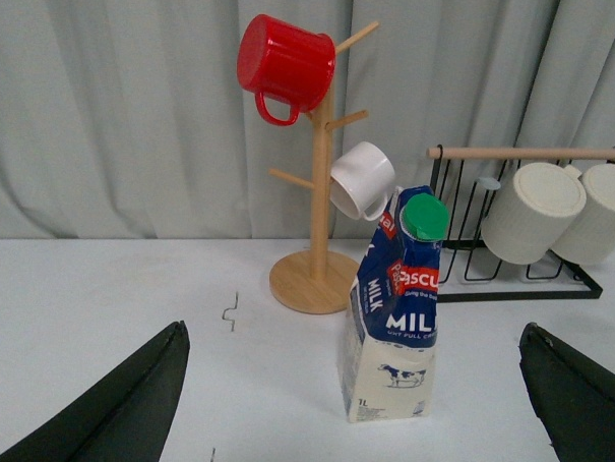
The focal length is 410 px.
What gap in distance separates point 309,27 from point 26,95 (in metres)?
0.338

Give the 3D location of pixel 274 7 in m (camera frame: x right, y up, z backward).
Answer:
(-0.035, 0.240, -0.439)

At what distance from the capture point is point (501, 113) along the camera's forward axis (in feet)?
1.727

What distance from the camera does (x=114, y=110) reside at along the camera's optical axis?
0.505 m

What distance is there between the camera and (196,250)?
611 millimetres

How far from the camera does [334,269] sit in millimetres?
547

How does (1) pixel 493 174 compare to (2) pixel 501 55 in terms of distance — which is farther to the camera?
(1) pixel 493 174

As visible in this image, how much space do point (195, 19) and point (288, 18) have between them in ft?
0.333

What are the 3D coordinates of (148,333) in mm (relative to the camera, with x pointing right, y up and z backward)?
(-181, -117, -460)

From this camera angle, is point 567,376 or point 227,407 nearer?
point 567,376

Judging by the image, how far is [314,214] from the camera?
47.8cm

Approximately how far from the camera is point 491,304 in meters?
0.512

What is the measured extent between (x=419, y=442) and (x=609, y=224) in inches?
12.29

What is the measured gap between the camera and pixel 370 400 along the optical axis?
34.5cm

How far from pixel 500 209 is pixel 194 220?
0.414 m

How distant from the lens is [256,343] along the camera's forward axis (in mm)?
449

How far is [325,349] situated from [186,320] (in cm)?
17.0

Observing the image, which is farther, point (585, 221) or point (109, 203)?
point (109, 203)

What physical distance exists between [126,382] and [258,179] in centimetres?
49.0

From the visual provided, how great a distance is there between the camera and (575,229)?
0.455 meters

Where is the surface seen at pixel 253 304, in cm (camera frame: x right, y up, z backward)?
(-6.7, -9.2, -50.5)

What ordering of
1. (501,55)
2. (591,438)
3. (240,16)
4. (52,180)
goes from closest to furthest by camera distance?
(591,438)
(240,16)
(501,55)
(52,180)

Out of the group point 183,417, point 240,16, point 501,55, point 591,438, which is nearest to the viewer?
point 591,438
